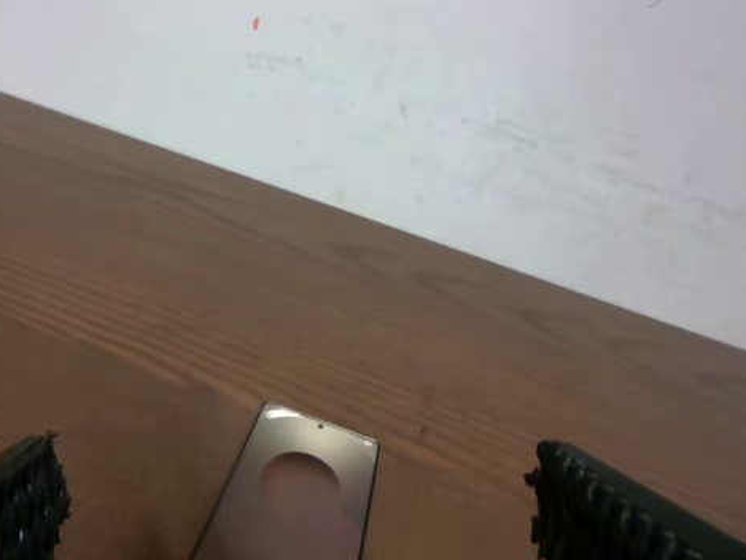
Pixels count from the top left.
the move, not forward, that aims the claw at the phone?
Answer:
Left 1.2 cm / down 14.9 cm
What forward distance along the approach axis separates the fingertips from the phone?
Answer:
11.2 cm
